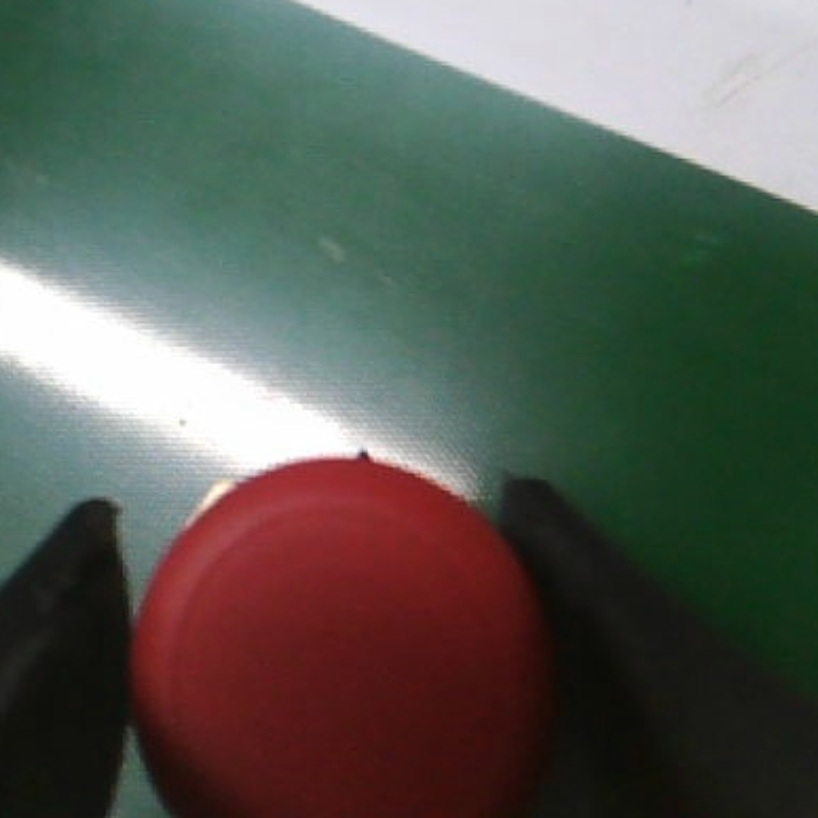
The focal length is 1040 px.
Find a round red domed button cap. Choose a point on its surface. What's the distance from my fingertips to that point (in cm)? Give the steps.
Where the fingertips would meet: at (326, 572), depth ~ 11.7 cm
Round red domed button cap: at (341, 639), depth ~ 9.2 cm
Ahead = object depth - fingertip depth = 9.2 - 11.7 = -2.5 cm
Right of the fingertips ~ 0.1 cm
Down from the fingertips ~ -0.1 cm
Distance = sqrt(ahead**2 + right**2 + down**2) = sqrt((-2.5)**2 + 0.1**2 + (-0.1)**2) = 2.5 cm
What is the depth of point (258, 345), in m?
0.177
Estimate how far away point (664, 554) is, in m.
0.160
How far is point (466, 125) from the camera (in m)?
0.182
